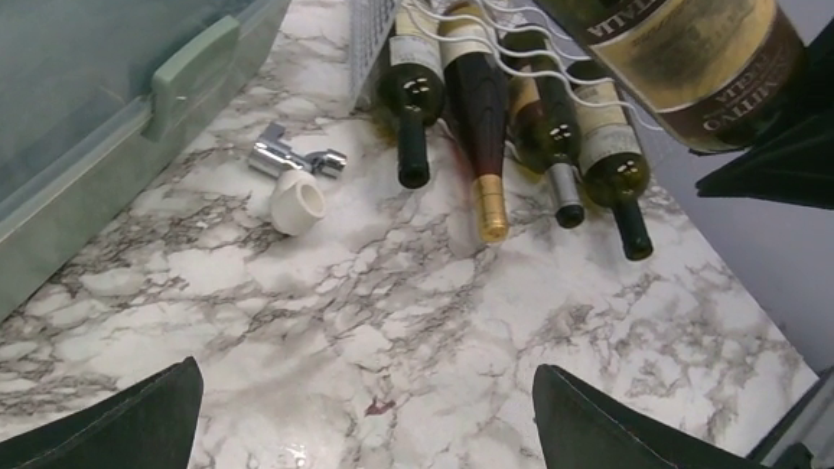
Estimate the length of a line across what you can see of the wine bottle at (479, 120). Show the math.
Physical size ≈ 5.9 cm
Opposite edges: (449, 124), (505, 118)
Size in pixels = √((505 − 449)² + (124 − 118)²) = 56 px
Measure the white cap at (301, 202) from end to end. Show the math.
Physical size ≈ 4.2 cm
Opposite edges: (270, 202), (323, 202)
Size in pixels = 323 − 270 = 53 px
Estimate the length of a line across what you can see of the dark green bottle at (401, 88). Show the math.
Physical size ≈ 6.7 cm
Opposite edges: (375, 88), (443, 88)
Size in pixels = 443 − 375 = 68 px
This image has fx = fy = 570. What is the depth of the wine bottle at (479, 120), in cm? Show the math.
Distance from the camera = focal length × physical size ÷ size in pixels = 570 × 5.9 ÷ 56 = 60.1 cm
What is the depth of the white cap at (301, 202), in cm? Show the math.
Distance from the camera = focal length × physical size ÷ size in pixels = 570 × 4.2 ÷ 53 = 45.2 cm
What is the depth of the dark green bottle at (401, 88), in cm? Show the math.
Distance from the camera = focal length × physical size ÷ size in pixels = 570 × 6.7 ÷ 68 = 56.2 cm
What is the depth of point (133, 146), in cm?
34.8
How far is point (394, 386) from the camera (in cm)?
44.4
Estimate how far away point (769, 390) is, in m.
0.65
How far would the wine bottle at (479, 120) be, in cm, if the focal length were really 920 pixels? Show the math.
Distance from the camera = focal length × physical size ÷ size in pixels = 920 × 5.9 ÷ 56 = 96.9 cm
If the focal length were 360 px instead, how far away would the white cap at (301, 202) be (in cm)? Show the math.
Distance from the camera = focal length × physical size ÷ size in pixels = 360 × 4.2 ÷ 53 = 28.5 cm
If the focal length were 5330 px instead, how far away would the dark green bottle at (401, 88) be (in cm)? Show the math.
Distance from the camera = focal length × physical size ÷ size in pixels = 5330 × 6.7 ÷ 68 = 525.2 cm
